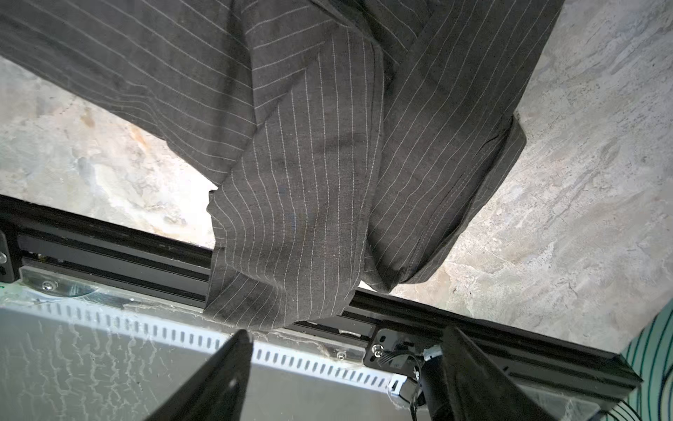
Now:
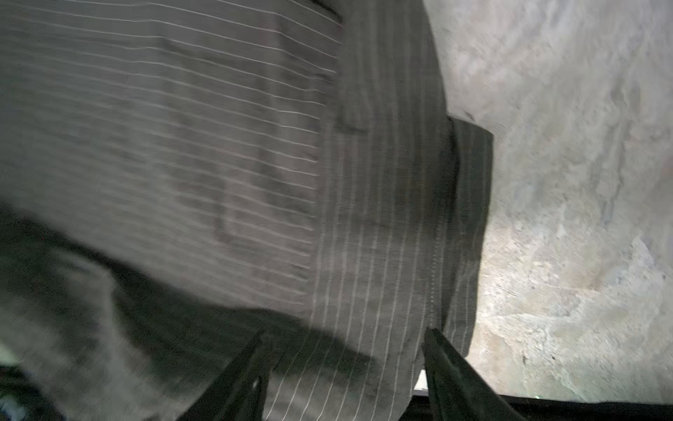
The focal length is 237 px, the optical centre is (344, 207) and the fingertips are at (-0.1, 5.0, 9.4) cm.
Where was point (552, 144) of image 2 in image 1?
[552, 166]
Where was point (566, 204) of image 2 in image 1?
[532, 209]
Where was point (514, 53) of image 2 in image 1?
[576, 80]
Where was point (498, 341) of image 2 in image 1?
[446, 277]
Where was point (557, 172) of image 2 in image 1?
[541, 186]
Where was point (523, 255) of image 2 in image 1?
[490, 231]
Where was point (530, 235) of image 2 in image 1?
[501, 220]
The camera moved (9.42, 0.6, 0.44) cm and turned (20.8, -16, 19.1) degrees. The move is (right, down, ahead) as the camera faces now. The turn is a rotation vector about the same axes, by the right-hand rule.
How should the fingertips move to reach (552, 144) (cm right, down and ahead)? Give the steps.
Same point in image 1: (552, 166)
Lens distortion: small
Without the rotation = (552, 166) rotated by (-20.8, 16, -19.1) degrees = (668, 154)
Disparity in x = 668 - 552 = 116 px
Pixels from centre = 668 - 344 = 324 px
Depth = (focal length * move right - pixels from centre * move ahead) / disparity = (237 * 9.42 - 324 * 0.44) / 116 = (2232.54 - 142.56) / 116 = 2089.98 / 116 = 18.0 cm
Right of the camera ~ 15.8 cm
Down from the camera ~ -4.5 cm
From the fingertips = (right, down, depth) - fingertips = (15.8, -4.5, 18.0) - (-0.1, 5.0, 9.4) = (15.9, -9.5, 8.6) cm
Between the fingers? no
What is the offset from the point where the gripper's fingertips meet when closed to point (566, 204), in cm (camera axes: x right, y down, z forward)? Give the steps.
Same point in image 1: (532, 209)
Lens distortion: small
Without the rotation = (532, 209) rotated by (-20.8, 16, -19.1) degrees = (683, 212)
Disparity in x = 683 - 566 = 117 px
Pixels from centre = 683 - 344 = 339 px
Depth = (focal length * move right - pixels from centre * move ahead) / disparity = (237 * 9.42 - 339 * 0.44) / 117 = (2232.54 - 149.16) / 117 = 2083.38 / 117 = 17.8 cm
Right of the camera = (x - centre x) * depth / focal length = (566 - 344) * 17.8 / 237 = 16.7 cm
Down from the camera = (y - centre y) * depth / focal length = (204 - 207) * 17.8 / 237 = -0.2 cm
From the fingertips = (right, down, depth) - fingertips = (16.7, -0.2, 17.8) - (-0.1, 5.0, 9.4) = (16.8, -5.2, 8.4) cm
Between the fingers? no
